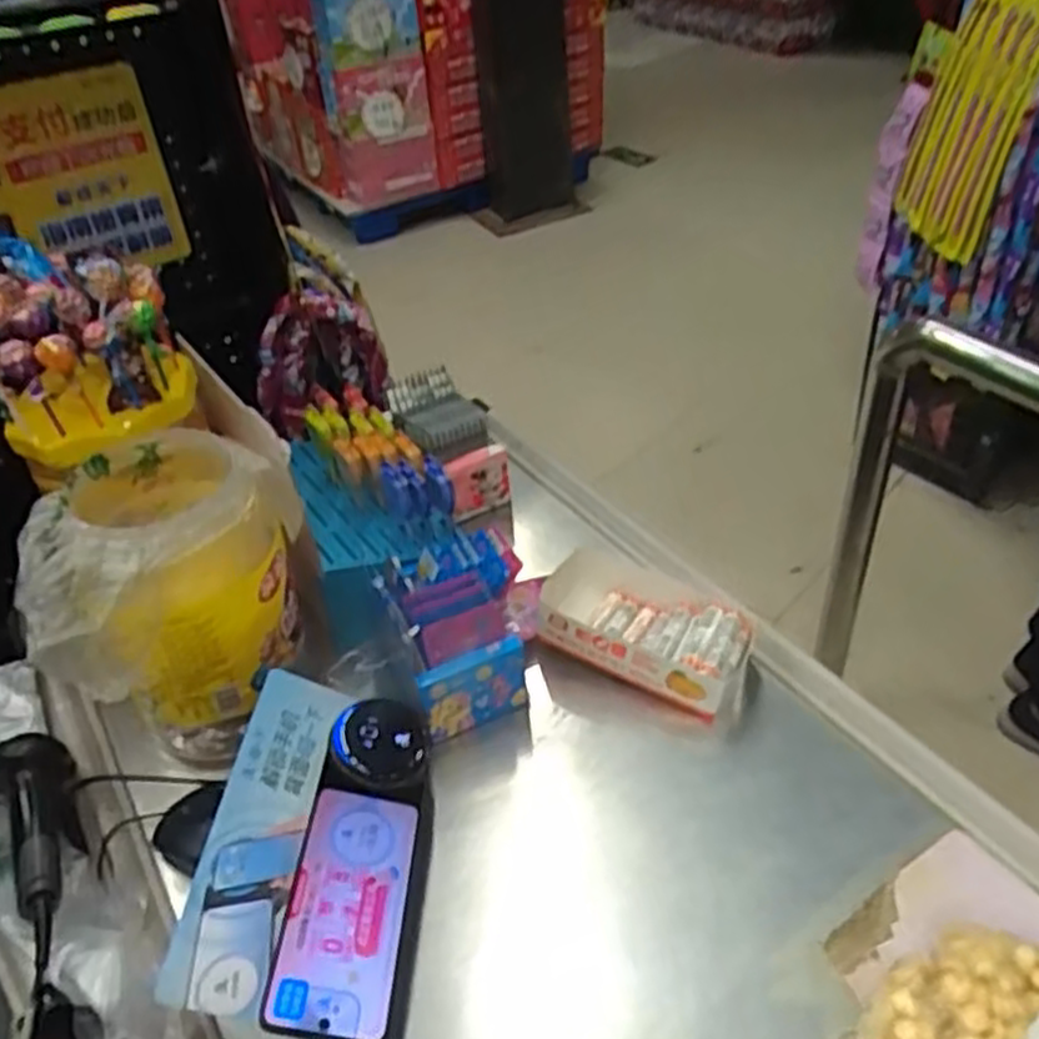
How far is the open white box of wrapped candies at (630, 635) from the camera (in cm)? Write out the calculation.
Opposite edges: (543, 583), (745, 677)
True size ~ 19.0 cm
Size in pixels = sqrt((745 - 543)**2 + (677 - 583)**2) = 223 px
Focal length ~ 900 px
Distance from the camera = focal length * true size / size in pixels = 900 * 19.0 / 223 = 76.7 cm
